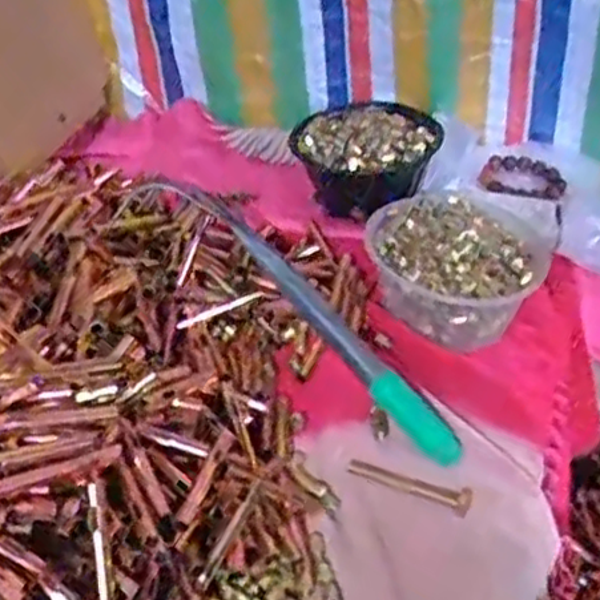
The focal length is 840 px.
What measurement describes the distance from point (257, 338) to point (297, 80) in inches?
16.25

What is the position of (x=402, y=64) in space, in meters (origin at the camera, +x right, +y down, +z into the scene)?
(0.118, -0.272, 0.959)

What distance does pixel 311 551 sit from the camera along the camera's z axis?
57.2cm

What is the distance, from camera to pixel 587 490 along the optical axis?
3.437 ft

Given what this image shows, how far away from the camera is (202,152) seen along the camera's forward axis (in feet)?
3.33

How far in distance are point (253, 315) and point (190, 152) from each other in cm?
35.7

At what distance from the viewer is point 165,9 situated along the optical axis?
0.99m

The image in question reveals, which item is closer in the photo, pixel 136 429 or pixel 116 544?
pixel 116 544

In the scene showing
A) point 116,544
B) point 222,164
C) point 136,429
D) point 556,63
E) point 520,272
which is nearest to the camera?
point 116,544

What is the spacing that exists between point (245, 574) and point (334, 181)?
1.525 feet

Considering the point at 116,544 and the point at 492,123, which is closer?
the point at 116,544

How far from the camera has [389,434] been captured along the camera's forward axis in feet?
2.15

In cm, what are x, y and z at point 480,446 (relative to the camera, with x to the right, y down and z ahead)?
(13.8, 11.1, 64.0)

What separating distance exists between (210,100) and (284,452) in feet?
1.85

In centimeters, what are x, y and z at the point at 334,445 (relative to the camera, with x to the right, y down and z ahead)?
(2.7, 11.3, 66.1)

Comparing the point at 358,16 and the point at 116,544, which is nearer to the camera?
the point at 116,544

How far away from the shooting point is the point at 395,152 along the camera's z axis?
0.88m

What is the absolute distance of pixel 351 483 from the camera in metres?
0.63

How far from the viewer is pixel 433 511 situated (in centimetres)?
60.6

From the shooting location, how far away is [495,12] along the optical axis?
904 mm

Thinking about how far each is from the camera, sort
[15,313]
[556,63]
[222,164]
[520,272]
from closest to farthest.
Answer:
[15,313] → [520,272] → [556,63] → [222,164]

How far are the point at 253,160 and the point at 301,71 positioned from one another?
131 millimetres

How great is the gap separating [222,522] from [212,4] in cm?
65.2
